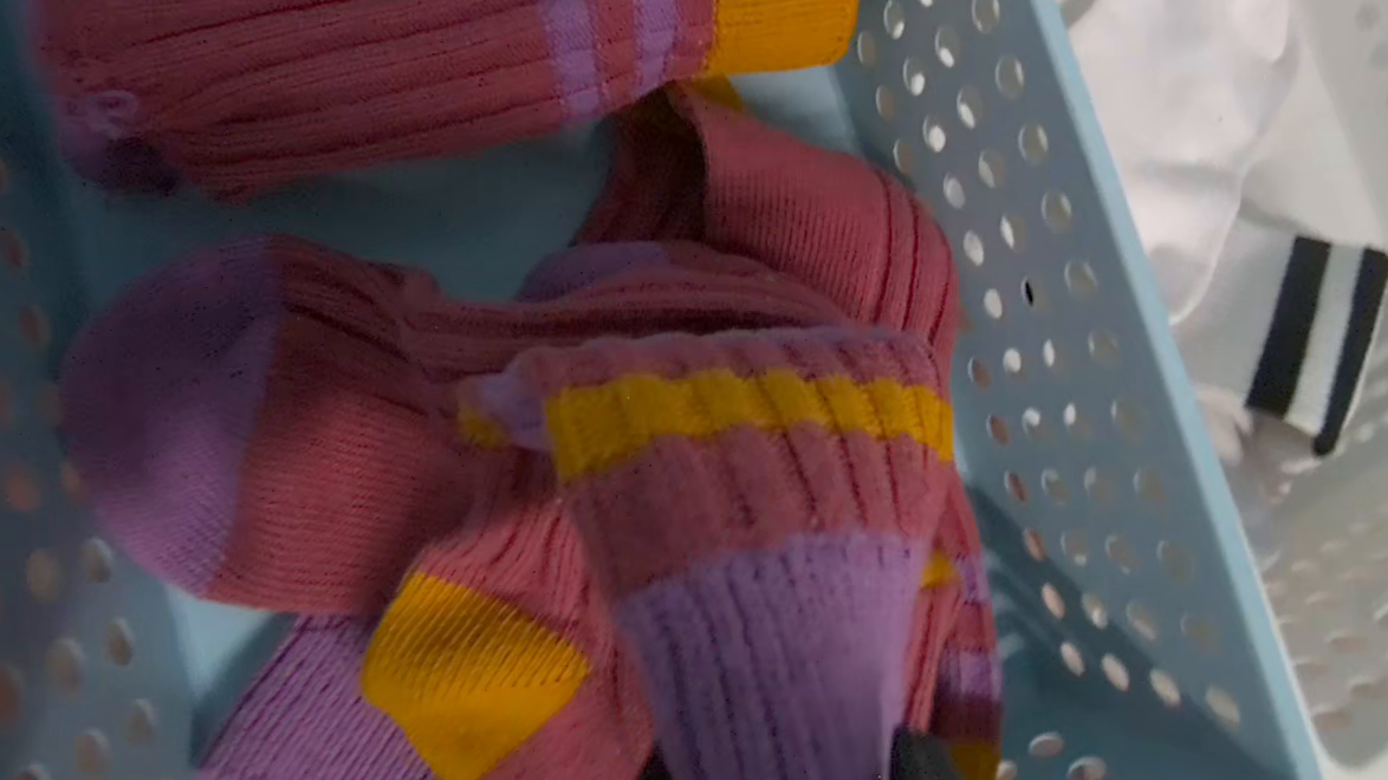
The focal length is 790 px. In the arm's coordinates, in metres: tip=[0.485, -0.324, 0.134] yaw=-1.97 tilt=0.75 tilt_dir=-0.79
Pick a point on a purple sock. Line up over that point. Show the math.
Purple sock: at (770, 631)
Spot straight below the gripper: (799, 733)
Error right in the picture ≈ -0.008 m
Error up in the picture ≈ 0.013 m
Picture right, in the arm's axes = (cos(yaw), sin(yaw)) = (cos(-1.97), sin(-1.97)) = (-0.389, -0.921)
Picture up, in the arm's axes = (-sin(yaw), cos(yaw)) = (0.921, -0.389)
Move = error right · picture right + error up · picture up = -0.008 · (-0.389, -0.921) + 0.013 · (0.921, -0.389) = (0.015, 0.002) m
Goal = tip + move = (0.485, -0.324) + (0.015, 0.002) = (0.500, -0.322) m
Distance to move = √(0.015² + 0.002²) = 0.015 m
Already lined up (within 0.02 m)? 0.015 < 0.02, so yes
